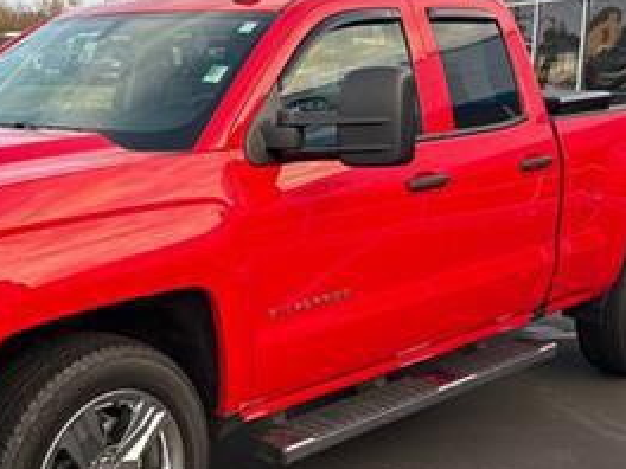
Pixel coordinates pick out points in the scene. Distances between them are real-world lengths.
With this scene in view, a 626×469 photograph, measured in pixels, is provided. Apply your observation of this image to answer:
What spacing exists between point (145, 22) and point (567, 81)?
17026 mm

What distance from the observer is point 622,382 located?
6088 millimetres

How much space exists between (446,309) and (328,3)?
134cm

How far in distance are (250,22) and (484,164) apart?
1.24 meters

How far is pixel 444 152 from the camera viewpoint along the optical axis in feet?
14.3

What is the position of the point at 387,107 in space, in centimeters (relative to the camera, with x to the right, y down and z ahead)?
(22, -39, 335)

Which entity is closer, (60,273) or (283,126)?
(60,273)

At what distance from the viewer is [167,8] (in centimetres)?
433

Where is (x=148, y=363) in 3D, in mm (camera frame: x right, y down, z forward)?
(-500, 392, 3163)

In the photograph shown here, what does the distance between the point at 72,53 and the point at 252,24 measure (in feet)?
2.88

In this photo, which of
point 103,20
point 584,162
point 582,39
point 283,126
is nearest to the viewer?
point 283,126

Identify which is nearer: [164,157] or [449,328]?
[164,157]

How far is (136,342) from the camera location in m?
3.24

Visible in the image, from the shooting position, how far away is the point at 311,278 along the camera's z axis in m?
3.71

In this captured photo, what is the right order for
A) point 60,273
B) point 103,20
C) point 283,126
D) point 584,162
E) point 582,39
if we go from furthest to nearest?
1. point 582,39
2. point 584,162
3. point 103,20
4. point 283,126
5. point 60,273

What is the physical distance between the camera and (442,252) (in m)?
4.34

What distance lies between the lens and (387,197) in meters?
4.00

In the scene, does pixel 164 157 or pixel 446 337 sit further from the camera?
pixel 446 337

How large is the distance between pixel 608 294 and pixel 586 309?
13cm

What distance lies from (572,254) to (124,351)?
111 inches

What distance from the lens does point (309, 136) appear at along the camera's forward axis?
143 inches

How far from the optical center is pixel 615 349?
19.5ft

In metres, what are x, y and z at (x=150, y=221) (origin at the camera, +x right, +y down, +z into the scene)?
(-0.49, -0.04, 3.15)
